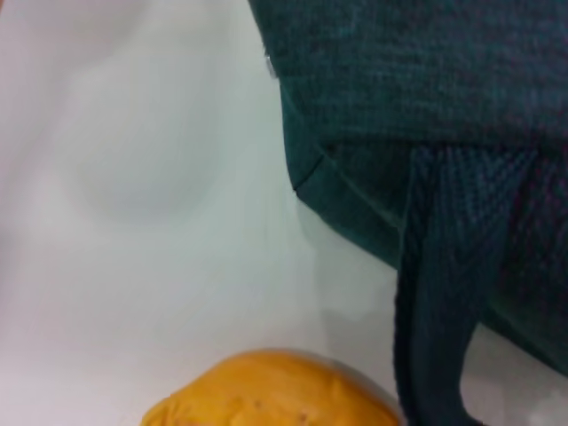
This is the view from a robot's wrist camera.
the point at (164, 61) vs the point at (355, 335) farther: The point at (164, 61)
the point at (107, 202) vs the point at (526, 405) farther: The point at (107, 202)
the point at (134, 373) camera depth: 21.5cm
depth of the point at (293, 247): 23.2cm
